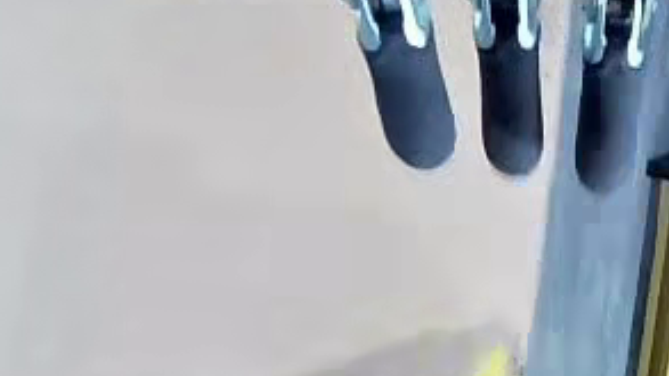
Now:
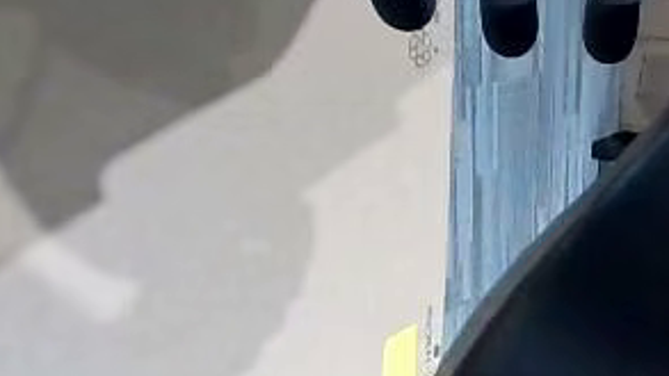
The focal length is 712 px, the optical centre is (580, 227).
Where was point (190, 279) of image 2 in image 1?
[326, 303]
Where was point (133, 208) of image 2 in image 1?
[287, 234]
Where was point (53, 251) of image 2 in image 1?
[218, 274]
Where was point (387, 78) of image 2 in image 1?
hidden
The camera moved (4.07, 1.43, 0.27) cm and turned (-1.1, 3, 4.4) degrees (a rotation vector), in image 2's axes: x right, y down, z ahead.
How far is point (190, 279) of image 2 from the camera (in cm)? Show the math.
In image 1: (326, 303)
Lens distortion: small
Without the rotation = (326, 303) rotated by (1.1, -3, -4.4) degrees = (290, 312)
Shift in x = 290 - 190 = 100 px
Pixels from centre = 290 - 580 = -290 px
Depth = (focal length · move right - pixels from centre · move ahead) / shift = (712 · 4.07 - (-290) · 0.27) / 100 = (2897.84 - (-78.3)) / 100 = 2976.14 / 100 = 29.8 cm
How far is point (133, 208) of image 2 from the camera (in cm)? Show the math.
In image 1: (287, 234)
Lens distortion: small
Without the rotation = (287, 234) rotated by (1.1, -3, -4.4) degrees = (243, 245)
Shift in x = 243 - 133 = 110 px
Pixels from centre = 243 - 580 = -337 px
Depth = (focal length · move right - pixels from centre · move ahead) / shift = (712 · 4.07 - (-337) · 0.27) / 110 = (2897.84 - (-90.99)) / 110 = 2988.83 / 110 = 27.2 cm
